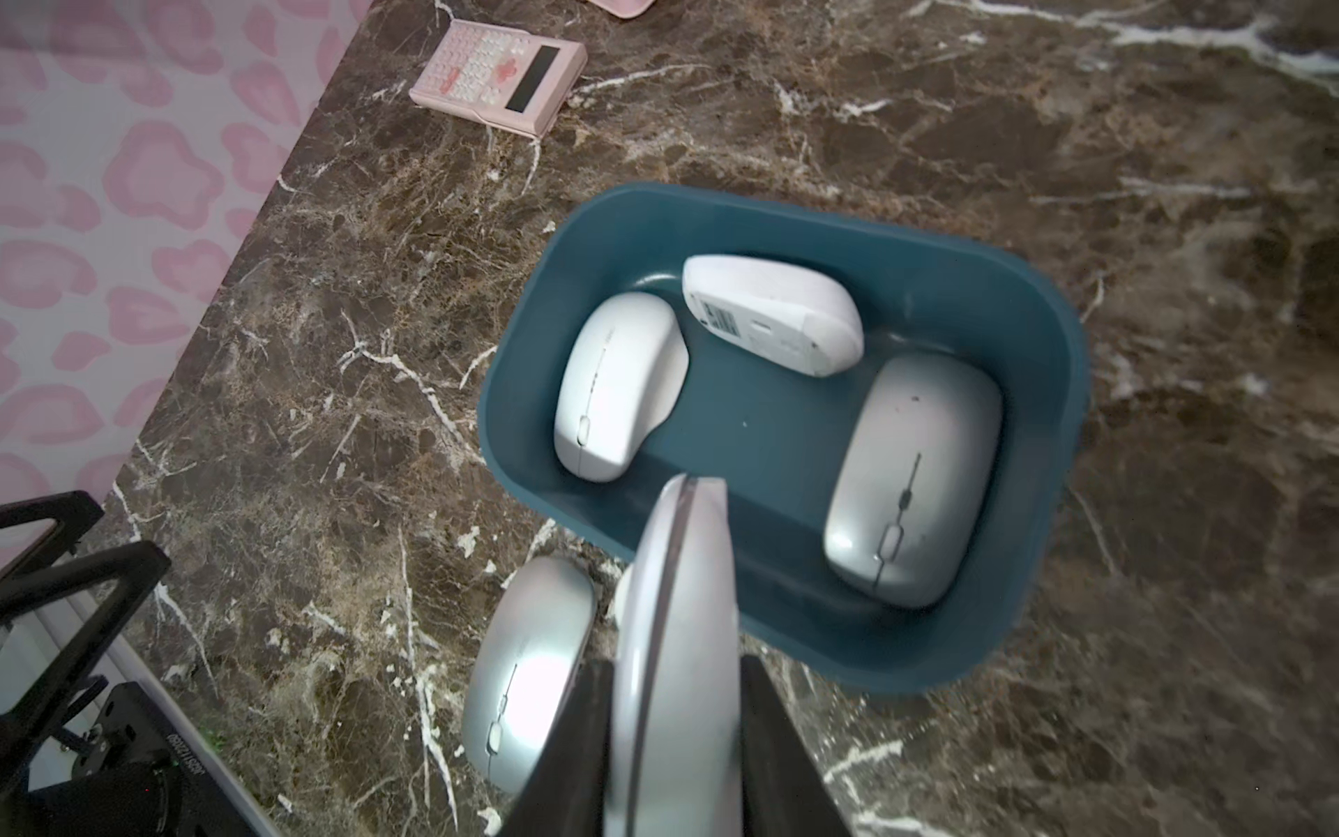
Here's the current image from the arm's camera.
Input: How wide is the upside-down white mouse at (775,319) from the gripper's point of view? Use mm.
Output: 51 mm
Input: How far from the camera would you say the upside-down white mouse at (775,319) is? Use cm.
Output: 21.9 cm
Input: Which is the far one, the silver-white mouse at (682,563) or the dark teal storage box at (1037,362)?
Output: the dark teal storage box
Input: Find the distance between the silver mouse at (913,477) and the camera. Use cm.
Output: 20.5 cm
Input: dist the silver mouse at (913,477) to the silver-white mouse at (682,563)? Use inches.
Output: 6.6 in
